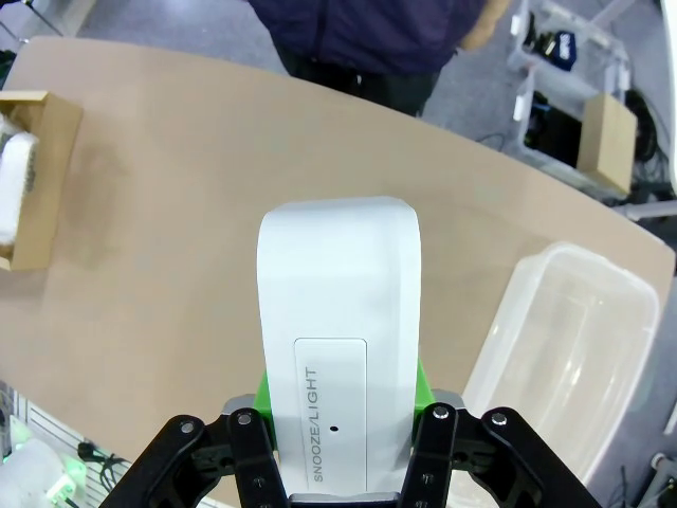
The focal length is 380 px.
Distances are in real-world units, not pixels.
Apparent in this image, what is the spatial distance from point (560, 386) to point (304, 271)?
0.527 meters

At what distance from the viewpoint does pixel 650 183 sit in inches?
44.43

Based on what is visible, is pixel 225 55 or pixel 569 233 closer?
pixel 569 233

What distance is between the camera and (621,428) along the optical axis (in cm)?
139.5

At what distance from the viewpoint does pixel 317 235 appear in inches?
3.78

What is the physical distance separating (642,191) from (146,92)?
164.7 centimetres

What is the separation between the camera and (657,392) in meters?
1.384

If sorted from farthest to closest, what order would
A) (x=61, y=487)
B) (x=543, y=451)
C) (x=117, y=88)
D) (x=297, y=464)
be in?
(x=61, y=487) → (x=117, y=88) → (x=297, y=464) → (x=543, y=451)

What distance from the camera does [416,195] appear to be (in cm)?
45.7

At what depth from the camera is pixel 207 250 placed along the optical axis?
461mm

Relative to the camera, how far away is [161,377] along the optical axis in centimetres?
47.0

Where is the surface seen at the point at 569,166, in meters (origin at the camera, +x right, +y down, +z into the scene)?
(0.884, -0.366, 1.262)

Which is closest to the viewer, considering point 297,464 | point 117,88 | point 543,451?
point 543,451

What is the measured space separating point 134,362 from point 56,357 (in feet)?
0.507

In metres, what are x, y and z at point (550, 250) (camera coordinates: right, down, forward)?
(0.221, -0.012, 0.360)

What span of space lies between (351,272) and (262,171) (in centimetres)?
38.9

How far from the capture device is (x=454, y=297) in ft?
1.522

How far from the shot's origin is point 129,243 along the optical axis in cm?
46.0

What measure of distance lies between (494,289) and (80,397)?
24.40 inches

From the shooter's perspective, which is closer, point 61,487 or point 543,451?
point 543,451

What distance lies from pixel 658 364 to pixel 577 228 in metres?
1.645

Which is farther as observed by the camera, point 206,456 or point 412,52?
point 412,52

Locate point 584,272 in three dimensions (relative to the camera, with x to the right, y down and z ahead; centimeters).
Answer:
(29.6, 1.3, 39.9)
